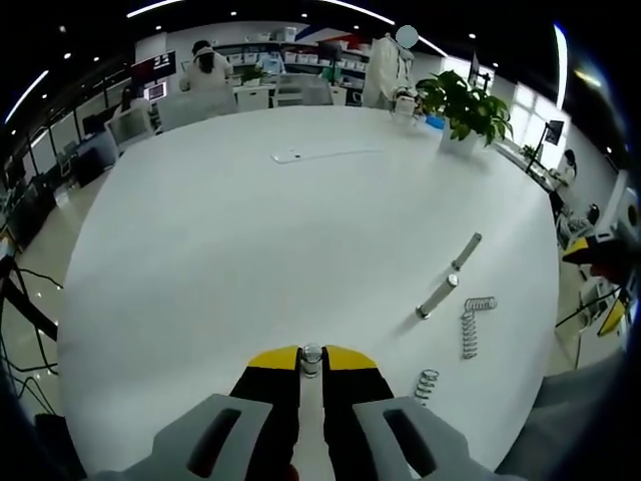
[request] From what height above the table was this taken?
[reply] It's 17.6 centimetres up.
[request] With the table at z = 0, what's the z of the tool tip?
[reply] The drop is 5.2 centimetres.
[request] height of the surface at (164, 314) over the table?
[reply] Its height is 0.0 centimetres.
